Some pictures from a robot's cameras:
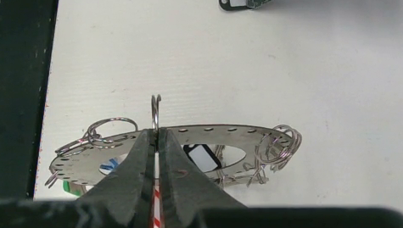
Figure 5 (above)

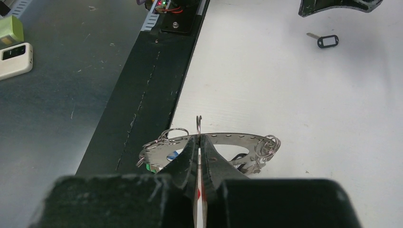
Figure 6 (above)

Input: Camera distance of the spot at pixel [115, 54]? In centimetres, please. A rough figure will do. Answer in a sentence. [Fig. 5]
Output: I'd say 37 cm.
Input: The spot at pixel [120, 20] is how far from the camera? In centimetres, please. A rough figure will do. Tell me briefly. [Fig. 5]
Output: Around 39 cm.
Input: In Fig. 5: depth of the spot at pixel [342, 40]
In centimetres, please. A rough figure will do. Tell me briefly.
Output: 38 cm, roughly.
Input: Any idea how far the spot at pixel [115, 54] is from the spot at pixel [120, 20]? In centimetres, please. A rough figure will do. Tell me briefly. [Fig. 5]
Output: Best guess: 4 cm.
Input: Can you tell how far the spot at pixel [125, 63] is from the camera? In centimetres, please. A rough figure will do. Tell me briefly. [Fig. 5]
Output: Approximately 37 cm.
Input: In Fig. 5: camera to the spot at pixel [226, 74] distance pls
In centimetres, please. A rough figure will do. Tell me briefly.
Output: Estimated at 36 cm.
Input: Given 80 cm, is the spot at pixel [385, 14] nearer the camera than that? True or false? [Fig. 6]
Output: true
